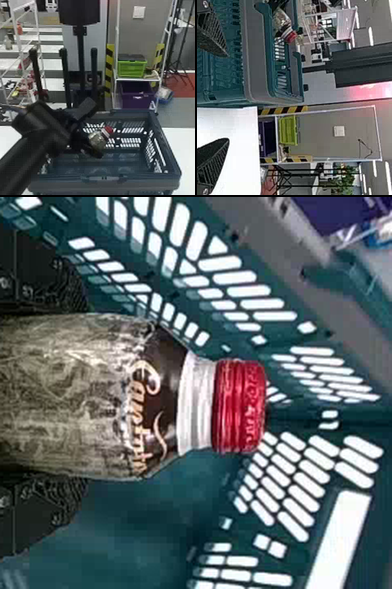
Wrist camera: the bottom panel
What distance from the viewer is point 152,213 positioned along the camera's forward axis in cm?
21.3

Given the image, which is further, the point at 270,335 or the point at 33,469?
the point at 270,335

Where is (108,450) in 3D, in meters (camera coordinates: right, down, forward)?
(-0.031, 0.021, 0.130)

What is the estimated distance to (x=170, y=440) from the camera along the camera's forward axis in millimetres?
139

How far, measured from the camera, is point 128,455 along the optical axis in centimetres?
13.0

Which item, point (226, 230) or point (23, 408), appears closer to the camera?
point (23, 408)

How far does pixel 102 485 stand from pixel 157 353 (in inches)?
9.72

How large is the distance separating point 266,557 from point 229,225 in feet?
0.92

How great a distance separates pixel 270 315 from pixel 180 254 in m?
0.07

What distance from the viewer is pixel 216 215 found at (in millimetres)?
189

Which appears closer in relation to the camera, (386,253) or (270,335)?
(270,335)

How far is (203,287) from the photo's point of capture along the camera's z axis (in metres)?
0.26

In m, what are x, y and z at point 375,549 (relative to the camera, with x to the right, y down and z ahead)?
(0.129, 0.112, 0.245)

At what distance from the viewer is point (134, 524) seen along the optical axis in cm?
36.3

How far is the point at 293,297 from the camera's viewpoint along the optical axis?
0.716 ft

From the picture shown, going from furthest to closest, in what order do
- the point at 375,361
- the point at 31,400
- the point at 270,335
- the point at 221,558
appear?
the point at 221,558
the point at 270,335
the point at 375,361
the point at 31,400

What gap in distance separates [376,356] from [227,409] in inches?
5.85

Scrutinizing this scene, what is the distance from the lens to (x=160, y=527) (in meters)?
0.38

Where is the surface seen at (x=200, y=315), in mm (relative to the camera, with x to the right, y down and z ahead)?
(4, -64, 294)

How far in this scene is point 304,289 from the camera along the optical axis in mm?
206

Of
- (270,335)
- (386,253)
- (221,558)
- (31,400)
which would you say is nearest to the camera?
(31,400)

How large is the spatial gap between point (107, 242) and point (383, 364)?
217 mm
